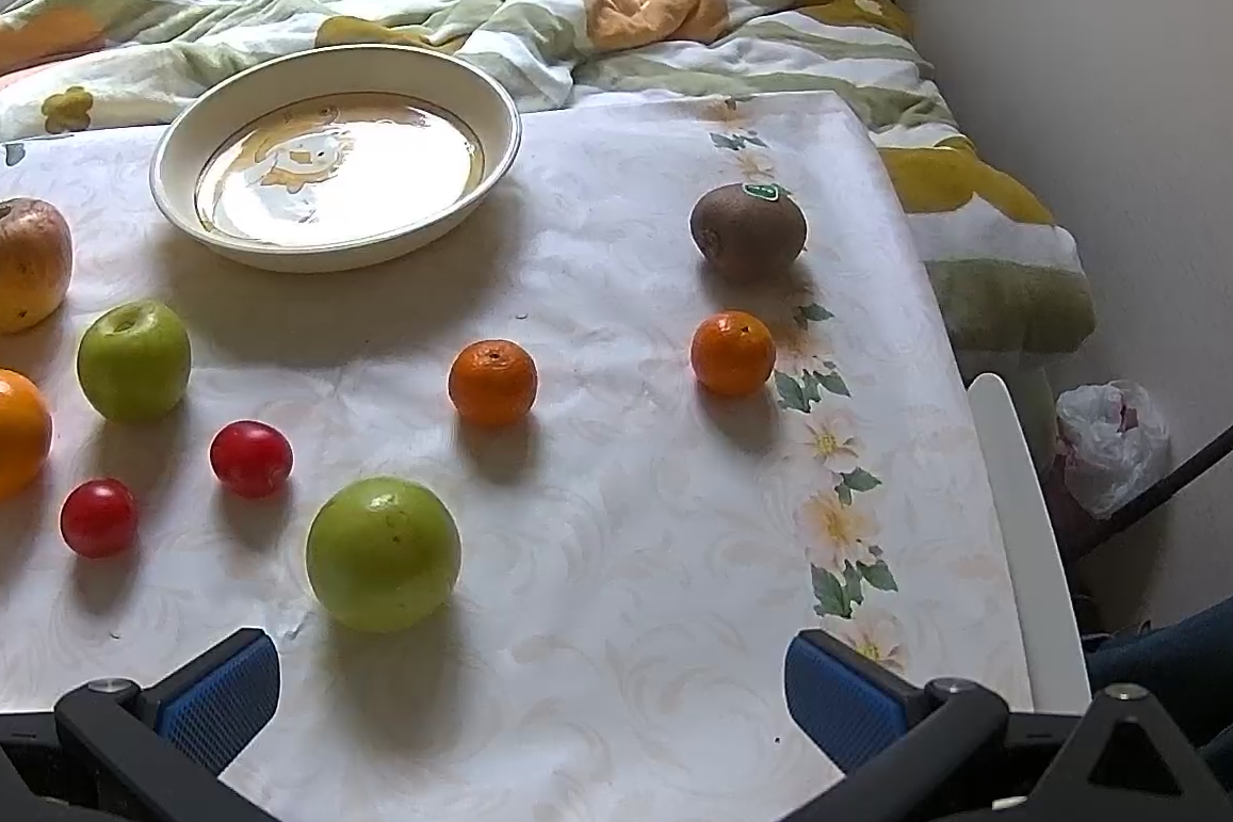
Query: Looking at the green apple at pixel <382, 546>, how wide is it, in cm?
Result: 5.1
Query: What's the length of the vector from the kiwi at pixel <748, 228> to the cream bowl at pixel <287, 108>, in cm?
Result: 28.6
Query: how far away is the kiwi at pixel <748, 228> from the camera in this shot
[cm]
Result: 35.6
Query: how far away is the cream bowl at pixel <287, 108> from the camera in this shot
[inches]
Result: 17.4
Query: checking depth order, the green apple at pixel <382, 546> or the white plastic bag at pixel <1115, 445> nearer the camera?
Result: green apple
